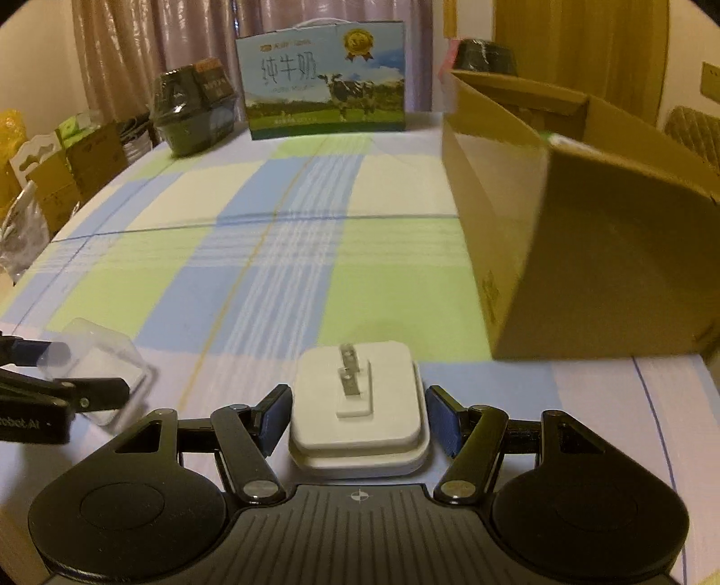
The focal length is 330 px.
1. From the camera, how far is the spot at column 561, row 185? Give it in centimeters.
It's 10.8 cm away.
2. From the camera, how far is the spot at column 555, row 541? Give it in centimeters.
It's 3.9 cm away.
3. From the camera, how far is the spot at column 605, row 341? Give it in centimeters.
It's 16.6 cm away.
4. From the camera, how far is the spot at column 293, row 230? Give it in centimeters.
It's 30.4 cm away.
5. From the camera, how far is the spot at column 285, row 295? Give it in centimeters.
It's 24.2 cm away.
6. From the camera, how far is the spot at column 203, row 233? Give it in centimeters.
It's 31.6 cm away.
